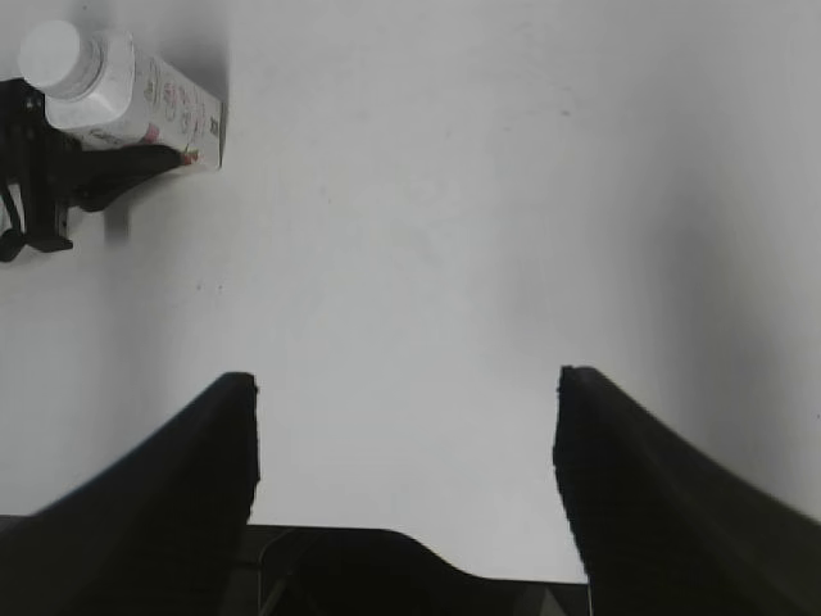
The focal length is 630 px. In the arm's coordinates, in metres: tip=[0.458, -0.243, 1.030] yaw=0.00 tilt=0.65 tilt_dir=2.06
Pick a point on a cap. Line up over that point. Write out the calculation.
Cap: at (53, 53)
Spot straight below the gripper: (547, 384)
Gap right in the image ≈ -0.233 m
Gap up in the image ≈ 0.172 m
Image right, in the arm's axes = (cos(yaw), sin(yaw)) = (cos(0.00), sin(0.00)) = (1.000, 0.000)
Image up, in the arm's axes = (-sin(yaw), cos(yaw)) = (0.000, 1.000)
Move = gap right · image right + gap up · image up = -0.233 · (1.000, 0.000) + 0.172 · (0.000, 1.000) = (-0.233, 0.172) m
New position = tip + move = (0.458, -0.243) + (-0.233, 0.172) = (0.225, -0.071) m
Distance to move = √((-0.233)² + 0.172²) = 0.290 m
Lined up before moving (within 0.02 m)? 0.290 ≥ 0.02, so no
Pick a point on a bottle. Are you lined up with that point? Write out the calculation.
Bottle: at (135, 89)
Spot straight below the gripper: (547, 384)
Gap right in the image ≈ -0.204 m
Gap up in the image ≈ 0.160 m
Image right, in the arm's axes = (cos(yaw), sin(yaw)) = (cos(0.00), sin(0.00)) = (1.000, 0.000)
Image up, in the arm's axes = (-sin(yaw), cos(yaw)) = (0.000, 1.000)
Move = gap right · image right + gap up · image up = -0.204 · (1.000, 0.000) + 0.160 · (0.000, 1.000) = (-0.204, 0.160) m
New position = tip + move = (0.458, -0.243) + (-0.204, 0.160) = (0.254, -0.083) m
Distance to move = √((-0.204)² + 0.160²) = 0.259 m
Lined up (within 0.02 m)? 0.259 ≥ 0.02, so no
